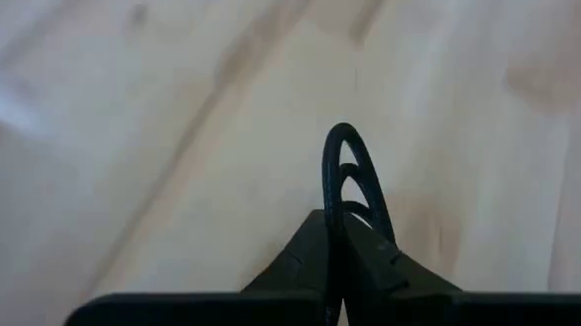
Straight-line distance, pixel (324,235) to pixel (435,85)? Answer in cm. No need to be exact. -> 14 centimetres
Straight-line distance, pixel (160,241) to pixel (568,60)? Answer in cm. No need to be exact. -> 26 centimetres
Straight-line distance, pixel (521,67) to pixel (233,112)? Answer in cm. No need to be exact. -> 18 centimetres
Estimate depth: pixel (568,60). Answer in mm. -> 197 millimetres
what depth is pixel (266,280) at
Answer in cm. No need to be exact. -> 6 centimetres
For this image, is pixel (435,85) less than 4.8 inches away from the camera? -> Nope
